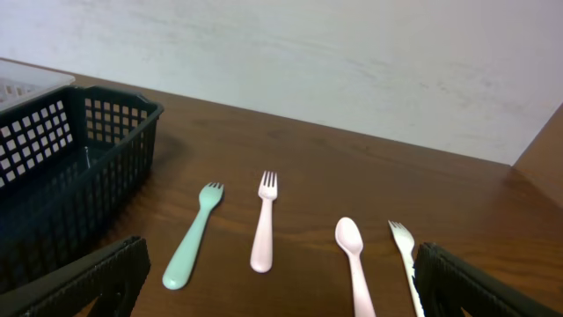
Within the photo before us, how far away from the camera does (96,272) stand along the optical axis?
0.237 feet

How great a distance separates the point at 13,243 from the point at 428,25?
1.966ft

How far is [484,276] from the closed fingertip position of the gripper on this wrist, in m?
0.057

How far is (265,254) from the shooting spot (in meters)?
0.294

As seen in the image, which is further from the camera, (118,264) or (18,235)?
(18,235)

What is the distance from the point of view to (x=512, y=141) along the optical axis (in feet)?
1.997

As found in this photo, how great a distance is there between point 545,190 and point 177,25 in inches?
30.47

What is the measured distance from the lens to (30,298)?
0.193 feet

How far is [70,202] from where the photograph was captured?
8.64 inches

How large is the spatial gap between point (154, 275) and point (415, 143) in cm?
56.4

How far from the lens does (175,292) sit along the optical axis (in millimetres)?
246

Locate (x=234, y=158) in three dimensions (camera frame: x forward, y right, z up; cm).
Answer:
(44.0, -6.8, -0.2)

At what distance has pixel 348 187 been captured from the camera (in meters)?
0.433

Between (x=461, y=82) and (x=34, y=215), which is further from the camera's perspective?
(x=461, y=82)

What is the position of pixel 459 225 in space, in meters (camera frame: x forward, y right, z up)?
(0.408, 0.261, -0.099)

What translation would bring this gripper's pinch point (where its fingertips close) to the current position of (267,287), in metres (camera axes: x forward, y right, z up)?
(0.173, -0.010, -0.088)

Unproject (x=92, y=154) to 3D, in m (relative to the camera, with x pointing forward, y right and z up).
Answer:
(0.375, -0.246, 0.004)

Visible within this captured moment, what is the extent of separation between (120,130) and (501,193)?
641mm

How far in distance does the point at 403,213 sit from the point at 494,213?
0.176 m

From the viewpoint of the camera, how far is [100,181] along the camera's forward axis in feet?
0.834

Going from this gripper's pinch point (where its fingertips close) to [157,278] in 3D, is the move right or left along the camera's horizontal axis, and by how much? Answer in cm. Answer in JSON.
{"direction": "left", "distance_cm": 10.9}

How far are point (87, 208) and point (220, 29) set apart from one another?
38.4 cm

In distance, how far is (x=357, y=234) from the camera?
34.0cm

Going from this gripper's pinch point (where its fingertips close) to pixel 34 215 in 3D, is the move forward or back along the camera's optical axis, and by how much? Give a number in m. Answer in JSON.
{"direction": "forward", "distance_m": 0.090}

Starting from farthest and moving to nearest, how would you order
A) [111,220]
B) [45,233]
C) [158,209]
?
[158,209] → [111,220] → [45,233]

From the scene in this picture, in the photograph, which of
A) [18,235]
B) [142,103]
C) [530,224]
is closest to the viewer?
[18,235]

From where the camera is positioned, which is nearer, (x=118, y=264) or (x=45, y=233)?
(x=118, y=264)
